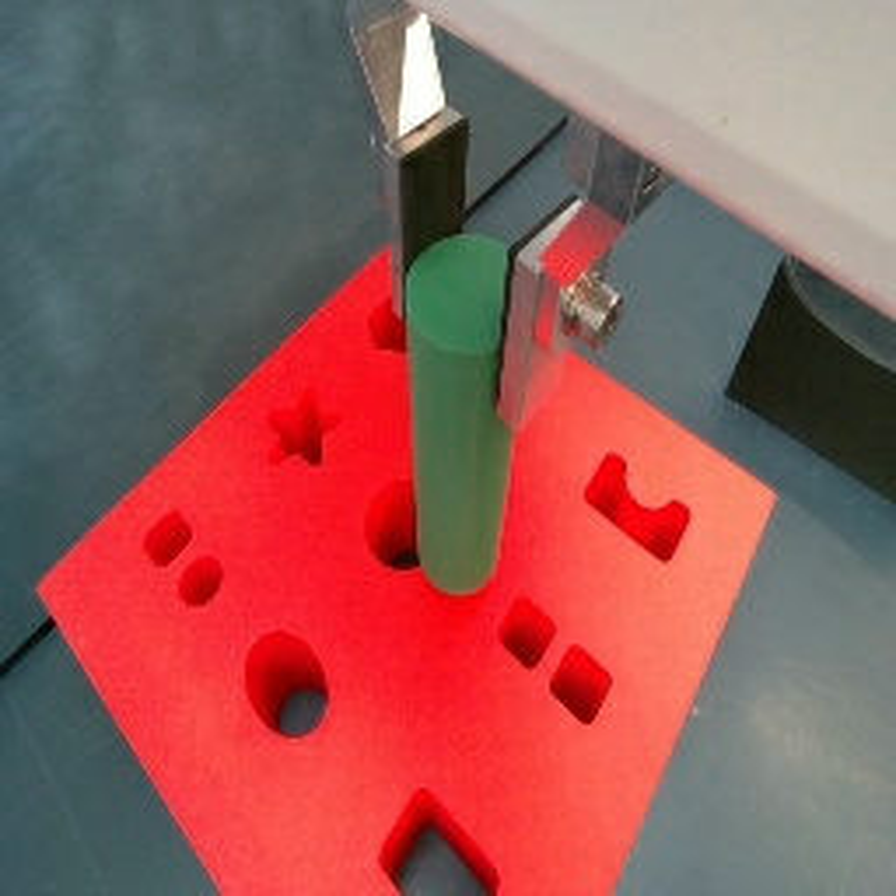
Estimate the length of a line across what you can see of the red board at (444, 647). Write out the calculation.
Actual size: about 23.8 cm
Edge pixels: (141, 487), (667, 765)
Size in the image = sqrt((667 - 141)^2 + (765 - 487)^2) = 595 px
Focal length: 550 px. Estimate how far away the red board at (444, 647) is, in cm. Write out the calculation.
Distance = focal length * actual size / size in the image = 550 * 23.8 / 595 = 22.0 cm
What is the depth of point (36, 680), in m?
0.264
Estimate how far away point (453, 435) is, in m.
0.151
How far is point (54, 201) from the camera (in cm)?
27.6
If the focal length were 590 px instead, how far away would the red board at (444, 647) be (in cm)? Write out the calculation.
Distance = focal length * actual size / size in the image = 590 * 23.8 / 595 = 23.6 cm
